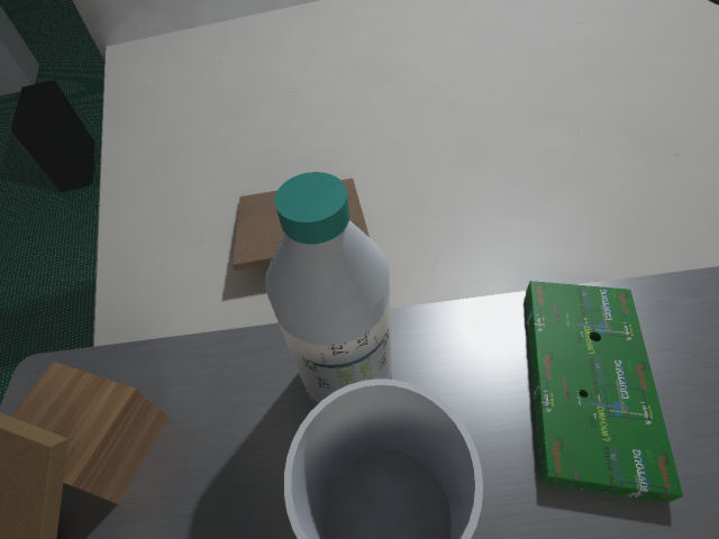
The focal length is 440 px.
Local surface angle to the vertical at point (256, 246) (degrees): 79
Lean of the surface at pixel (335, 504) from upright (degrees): 90
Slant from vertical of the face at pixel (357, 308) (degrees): 28
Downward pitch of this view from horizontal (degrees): 52
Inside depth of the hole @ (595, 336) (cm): 0.6
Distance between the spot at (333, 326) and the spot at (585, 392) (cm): 18.4
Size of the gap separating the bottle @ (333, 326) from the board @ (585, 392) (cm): 9.6
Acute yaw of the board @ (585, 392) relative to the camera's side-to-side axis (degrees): 81
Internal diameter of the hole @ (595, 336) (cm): 0.8
